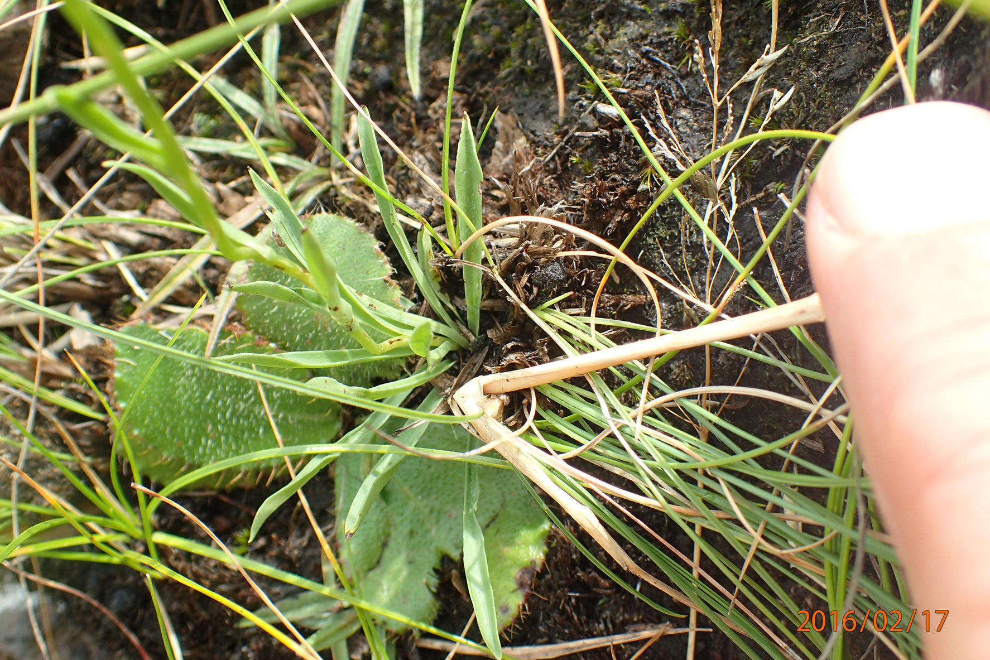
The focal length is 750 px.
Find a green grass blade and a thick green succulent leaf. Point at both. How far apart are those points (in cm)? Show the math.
Green grass blade: pixel (348, 46), depth ≈ 7.7 cm
Thick green succulent leaf: pixel (207, 406), depth ≈ 6.9 cm
Gap in the image plane ≈ 3.8 cm
Depth gap = 7.7 - 6.9 = 0.8 cm
Straight-line distance = √(gap in the image plane² + depth gap²) = √(3.8² + 0.8²) = 3.9 cm
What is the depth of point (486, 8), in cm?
7.5
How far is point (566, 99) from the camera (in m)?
0.069
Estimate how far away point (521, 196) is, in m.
0.066
